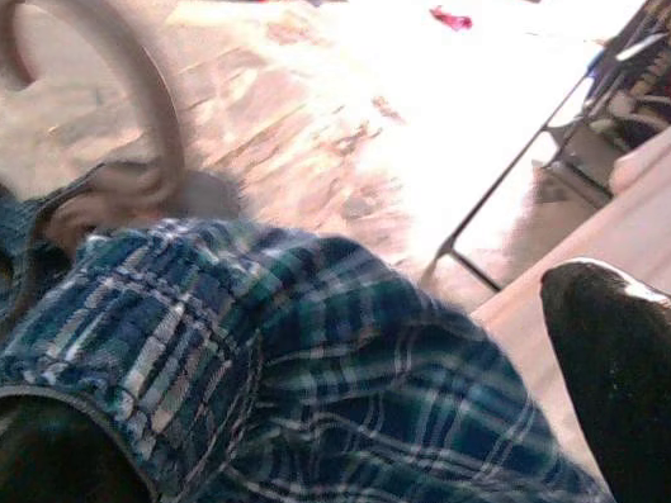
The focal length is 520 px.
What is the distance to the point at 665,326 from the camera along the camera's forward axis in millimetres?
68

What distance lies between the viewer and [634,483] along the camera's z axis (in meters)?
0.071

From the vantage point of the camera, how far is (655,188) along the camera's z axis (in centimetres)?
71.1

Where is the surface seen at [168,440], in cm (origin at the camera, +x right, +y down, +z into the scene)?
(-2.5, 2.8, 7.5)

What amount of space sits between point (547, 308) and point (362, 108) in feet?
5.089

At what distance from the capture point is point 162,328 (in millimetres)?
84

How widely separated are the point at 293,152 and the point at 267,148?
2.76 inches

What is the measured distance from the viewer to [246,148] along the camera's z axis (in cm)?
130.1

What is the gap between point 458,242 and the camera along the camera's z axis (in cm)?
132.3

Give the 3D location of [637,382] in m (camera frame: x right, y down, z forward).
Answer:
(0.042, 0.018, 0.070)

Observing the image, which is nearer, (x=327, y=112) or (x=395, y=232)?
(x=395, y=232)

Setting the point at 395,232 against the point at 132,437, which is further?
the point at 395,232

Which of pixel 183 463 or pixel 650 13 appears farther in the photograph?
pixel 650 13

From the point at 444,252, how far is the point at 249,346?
47.48 inches

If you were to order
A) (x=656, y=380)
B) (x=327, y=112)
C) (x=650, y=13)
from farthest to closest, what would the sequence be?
(x=327, y=112), (x=650, y=13), (x=656, y=380)

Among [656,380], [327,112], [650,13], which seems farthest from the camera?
[327,112]

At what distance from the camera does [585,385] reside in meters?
0.083

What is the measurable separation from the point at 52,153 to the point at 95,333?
1193 millimetres

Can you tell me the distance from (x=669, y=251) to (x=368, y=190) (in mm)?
769

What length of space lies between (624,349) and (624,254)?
0.761m

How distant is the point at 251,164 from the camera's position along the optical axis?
127.3 centimetres

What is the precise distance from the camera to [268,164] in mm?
1290

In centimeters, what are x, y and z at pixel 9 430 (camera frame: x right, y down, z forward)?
(-3.8, 2.1, 6.0)
